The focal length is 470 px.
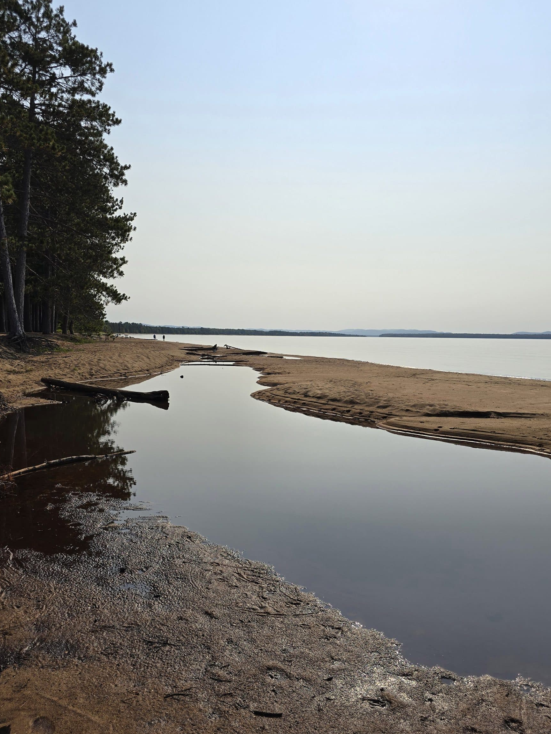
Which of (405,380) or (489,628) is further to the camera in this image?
(405,380)

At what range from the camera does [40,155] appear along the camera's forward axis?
28.8 m

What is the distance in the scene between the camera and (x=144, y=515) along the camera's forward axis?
7819 mm

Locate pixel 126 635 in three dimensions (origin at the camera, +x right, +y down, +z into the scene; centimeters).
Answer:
(-141, 254, 449)

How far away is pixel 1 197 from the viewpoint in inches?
822

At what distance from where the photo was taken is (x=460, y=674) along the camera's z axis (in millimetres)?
4226

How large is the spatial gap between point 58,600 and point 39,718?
6.07ft

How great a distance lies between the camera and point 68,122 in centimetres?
2872

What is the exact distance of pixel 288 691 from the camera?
3809 mm

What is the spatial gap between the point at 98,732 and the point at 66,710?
0.34 meters

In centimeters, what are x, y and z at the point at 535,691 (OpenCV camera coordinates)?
(220, 276, 404)

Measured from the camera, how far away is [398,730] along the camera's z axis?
3.47m

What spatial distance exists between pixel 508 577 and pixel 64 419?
14686mm

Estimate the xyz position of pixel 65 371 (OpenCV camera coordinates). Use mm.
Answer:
(-11904, 277, 26781)

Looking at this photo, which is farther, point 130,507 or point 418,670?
point 130,507

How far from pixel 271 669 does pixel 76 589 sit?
252cm

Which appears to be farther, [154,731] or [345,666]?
[345,666]

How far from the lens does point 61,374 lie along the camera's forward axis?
26064 millimetres

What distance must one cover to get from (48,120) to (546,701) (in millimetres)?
34492

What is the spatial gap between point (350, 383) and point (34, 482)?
1923cm

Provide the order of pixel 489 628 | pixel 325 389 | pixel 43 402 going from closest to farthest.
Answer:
pixel 489 628, pixel 43 402, pixel 325 389

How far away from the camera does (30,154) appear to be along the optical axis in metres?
28.6

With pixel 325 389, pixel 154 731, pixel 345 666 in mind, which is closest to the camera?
pixel 154 731
